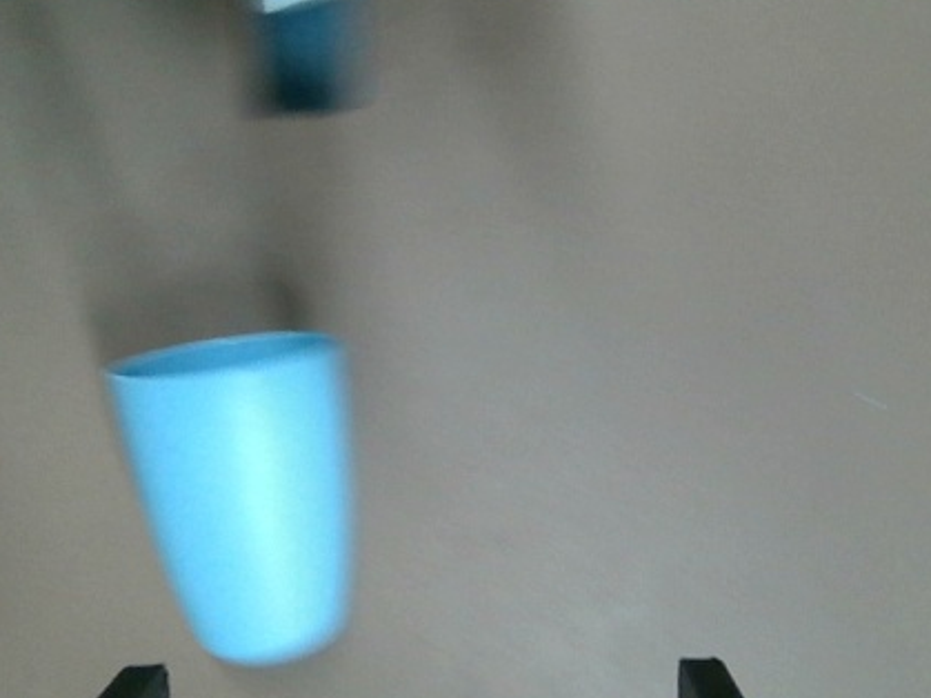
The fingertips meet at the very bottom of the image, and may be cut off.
**How far apart are the jaw tips and the light-blue cup at column 234, row 425? Tell me briefly.**
129 millimetres from the fingertips.

